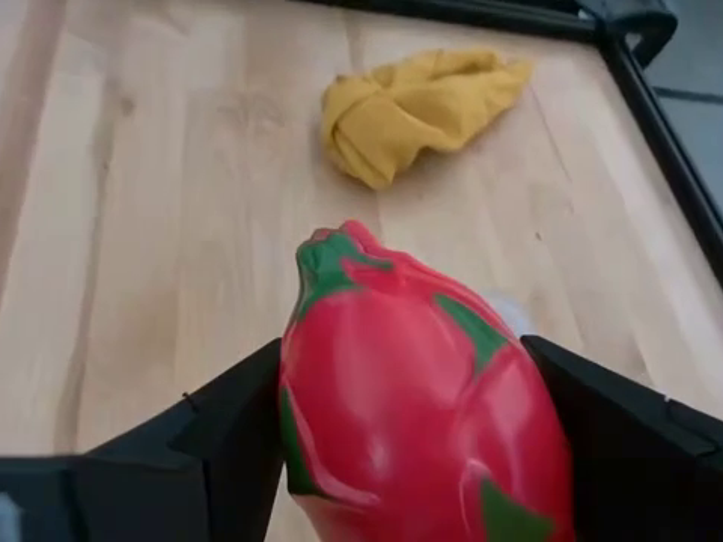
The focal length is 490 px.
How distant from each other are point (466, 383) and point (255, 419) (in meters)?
0.032

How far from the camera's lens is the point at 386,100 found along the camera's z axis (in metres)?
0.343

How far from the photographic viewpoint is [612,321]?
0.374m

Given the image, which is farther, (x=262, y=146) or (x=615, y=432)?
(x=262, y=146)

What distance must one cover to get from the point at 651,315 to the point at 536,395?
0.369m

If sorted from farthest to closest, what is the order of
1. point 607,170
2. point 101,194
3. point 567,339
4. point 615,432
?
point 607,170 → point 567,339 → point 101,194 → point 615,432

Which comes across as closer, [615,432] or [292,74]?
[615,432]

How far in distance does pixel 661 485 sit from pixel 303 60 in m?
0.428

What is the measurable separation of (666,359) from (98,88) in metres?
0.470

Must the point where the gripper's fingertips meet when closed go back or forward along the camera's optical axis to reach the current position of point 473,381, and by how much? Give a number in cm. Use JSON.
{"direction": "back", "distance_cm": 3.9}

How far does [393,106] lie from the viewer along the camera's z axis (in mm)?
340

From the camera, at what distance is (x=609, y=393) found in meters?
0.075

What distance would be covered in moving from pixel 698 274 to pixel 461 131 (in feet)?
0.811

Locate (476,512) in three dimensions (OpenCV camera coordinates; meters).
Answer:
(0.015, 0.032, 0.065)

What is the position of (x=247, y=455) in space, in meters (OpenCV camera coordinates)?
(-0.017, 0.028, 0.073)

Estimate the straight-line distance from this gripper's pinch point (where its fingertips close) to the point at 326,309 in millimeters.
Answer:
40

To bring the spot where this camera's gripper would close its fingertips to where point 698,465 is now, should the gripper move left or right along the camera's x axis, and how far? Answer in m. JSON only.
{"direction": "right", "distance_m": 0.029}

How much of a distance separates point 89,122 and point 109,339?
0.164m

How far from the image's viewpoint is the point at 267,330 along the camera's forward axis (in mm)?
302

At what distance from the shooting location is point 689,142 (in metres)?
2.000

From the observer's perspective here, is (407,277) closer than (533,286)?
Yes

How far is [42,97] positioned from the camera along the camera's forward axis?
13.40 inches

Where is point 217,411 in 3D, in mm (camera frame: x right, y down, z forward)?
(-21, 20, 70)

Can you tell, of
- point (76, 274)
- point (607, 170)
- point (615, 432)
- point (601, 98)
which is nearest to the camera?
point (615, 432)

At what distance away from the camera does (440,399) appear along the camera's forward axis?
68mm

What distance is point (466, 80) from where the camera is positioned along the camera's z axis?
394 mm

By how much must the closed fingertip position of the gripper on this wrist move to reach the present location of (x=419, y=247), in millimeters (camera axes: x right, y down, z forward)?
(33, -36, 252)
